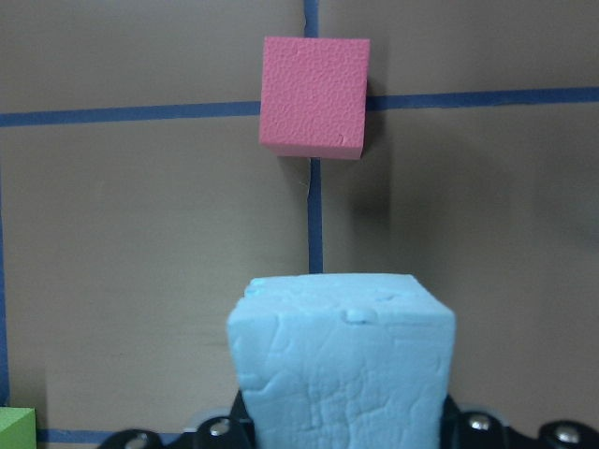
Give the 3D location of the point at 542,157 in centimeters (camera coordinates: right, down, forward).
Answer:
(16.1, -4.6, 29.0)

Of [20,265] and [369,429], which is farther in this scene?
[20,265]

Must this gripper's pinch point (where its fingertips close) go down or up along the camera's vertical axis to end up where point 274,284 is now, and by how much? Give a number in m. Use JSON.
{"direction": "up", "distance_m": 0.038}

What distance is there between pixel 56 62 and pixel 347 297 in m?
0.304

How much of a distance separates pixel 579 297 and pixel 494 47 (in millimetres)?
178

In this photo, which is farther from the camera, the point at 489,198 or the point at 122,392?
the point at 122,392

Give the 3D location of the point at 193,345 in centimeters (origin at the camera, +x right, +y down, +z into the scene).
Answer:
(-7.9, 8.7, 31.6)

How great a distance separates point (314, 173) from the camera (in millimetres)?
304

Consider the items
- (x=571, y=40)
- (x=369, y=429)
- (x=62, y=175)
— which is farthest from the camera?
(x=62, y=175)

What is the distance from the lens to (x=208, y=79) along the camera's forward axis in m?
0.308

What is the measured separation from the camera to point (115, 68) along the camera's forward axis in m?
0.313

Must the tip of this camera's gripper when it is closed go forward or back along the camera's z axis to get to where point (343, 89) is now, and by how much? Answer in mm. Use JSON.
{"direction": "forward", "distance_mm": 80}

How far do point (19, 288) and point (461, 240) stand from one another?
1.068ft

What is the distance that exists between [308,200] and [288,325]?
19.1 centimetres

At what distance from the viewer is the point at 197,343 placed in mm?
315

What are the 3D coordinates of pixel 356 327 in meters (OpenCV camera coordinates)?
(0.015, 0.028, 0.119)

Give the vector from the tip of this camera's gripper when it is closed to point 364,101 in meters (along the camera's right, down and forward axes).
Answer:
(0.022, -0.126, 0.079)

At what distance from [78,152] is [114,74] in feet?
0.205

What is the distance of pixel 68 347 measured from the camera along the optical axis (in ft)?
1.064

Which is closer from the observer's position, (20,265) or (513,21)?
(513,21)

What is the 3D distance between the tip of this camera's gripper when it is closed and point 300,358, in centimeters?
4.7

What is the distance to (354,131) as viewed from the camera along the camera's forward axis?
9.47 inches

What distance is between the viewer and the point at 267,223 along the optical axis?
1.010 ft

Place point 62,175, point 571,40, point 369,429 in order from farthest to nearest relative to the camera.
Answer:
1. point 62,175
2. point 571,40
3. point 369,429

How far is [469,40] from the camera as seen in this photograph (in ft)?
0.955

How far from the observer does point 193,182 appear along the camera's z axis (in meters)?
0.311

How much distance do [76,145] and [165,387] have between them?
0.190 metres
